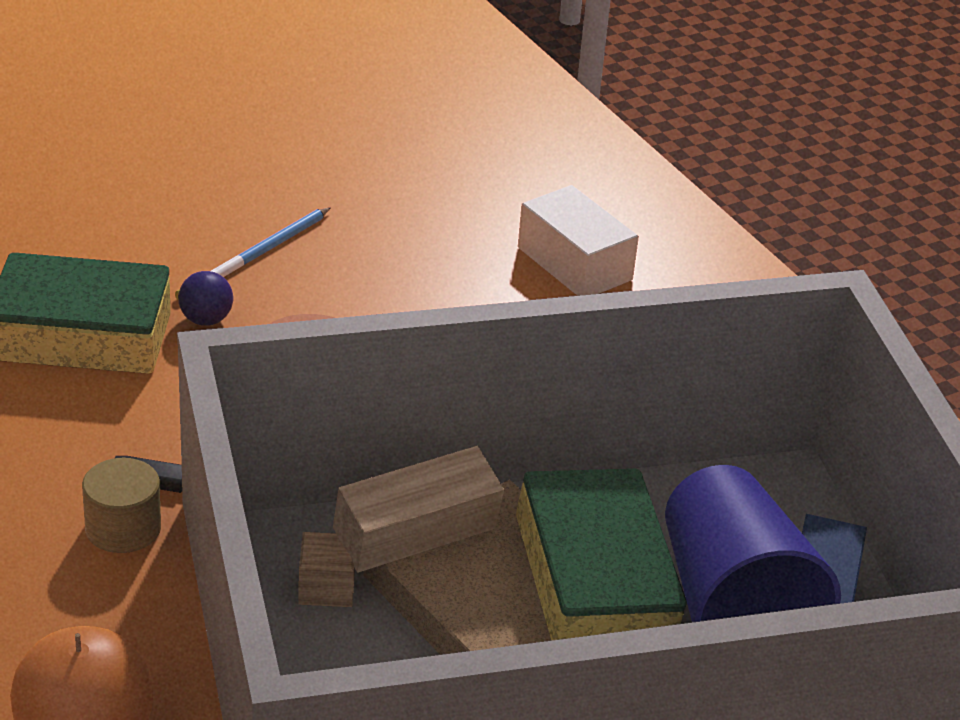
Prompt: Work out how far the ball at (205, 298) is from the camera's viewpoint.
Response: I'd say 126.5 cm.

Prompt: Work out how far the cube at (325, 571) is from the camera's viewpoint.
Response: I'd say 108.4 cm.

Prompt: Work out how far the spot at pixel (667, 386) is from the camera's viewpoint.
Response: I'd say 117.0 cm.

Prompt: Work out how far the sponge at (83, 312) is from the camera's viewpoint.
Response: I'd say 123.1 cm.

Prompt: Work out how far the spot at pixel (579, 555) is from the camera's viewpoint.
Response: I'd say 105.7 cm.

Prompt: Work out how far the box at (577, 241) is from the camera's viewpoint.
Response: I'd say 132.1 cm.

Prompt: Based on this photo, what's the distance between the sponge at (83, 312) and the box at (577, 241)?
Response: The distance is about 31.0 cm.

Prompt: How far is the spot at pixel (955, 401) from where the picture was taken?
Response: It's about 225.0 cm away.

